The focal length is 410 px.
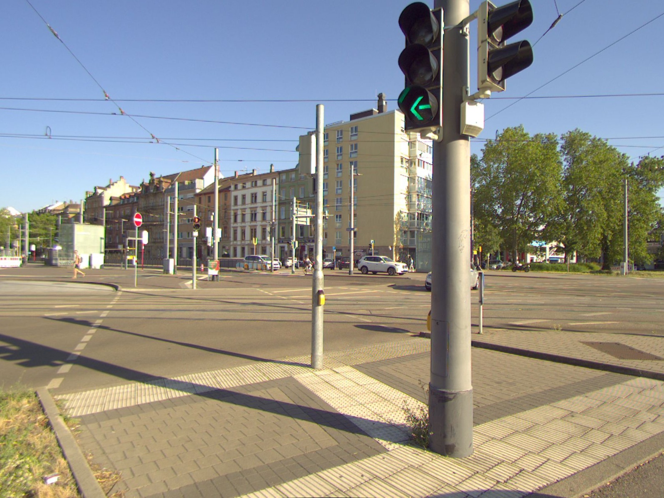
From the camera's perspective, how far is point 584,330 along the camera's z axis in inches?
304

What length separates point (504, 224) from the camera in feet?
190

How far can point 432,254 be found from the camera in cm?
305

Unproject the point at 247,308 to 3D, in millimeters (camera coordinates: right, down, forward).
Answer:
(-2329, 1576, 11276)

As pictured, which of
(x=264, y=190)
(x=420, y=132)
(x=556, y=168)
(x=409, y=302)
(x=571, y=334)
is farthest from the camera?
(x=264, y=190)

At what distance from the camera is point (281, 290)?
664 inches

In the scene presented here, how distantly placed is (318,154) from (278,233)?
234 feet

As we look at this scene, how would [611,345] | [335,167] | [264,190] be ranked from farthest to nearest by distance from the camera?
[264,190], [335,167], [611,345]

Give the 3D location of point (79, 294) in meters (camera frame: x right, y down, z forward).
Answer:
(-8.84, 1.53, 14.30)

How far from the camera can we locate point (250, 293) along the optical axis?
615 inches

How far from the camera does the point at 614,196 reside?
180 feet

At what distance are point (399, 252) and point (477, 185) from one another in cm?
1768

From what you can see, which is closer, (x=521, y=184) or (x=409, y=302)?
(x=409, y=302)

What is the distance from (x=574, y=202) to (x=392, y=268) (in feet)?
147

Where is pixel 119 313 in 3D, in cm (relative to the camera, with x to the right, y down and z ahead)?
(-513, 151, 984)

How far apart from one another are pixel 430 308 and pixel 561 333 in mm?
5687

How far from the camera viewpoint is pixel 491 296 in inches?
621

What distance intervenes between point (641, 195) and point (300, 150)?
65947 millimetres

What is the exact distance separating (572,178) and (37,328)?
200 feet

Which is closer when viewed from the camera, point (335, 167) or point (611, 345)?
point (611, 345)

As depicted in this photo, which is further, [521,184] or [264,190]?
[264,190]

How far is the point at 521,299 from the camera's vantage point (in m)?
14.7

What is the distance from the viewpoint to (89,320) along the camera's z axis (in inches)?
348
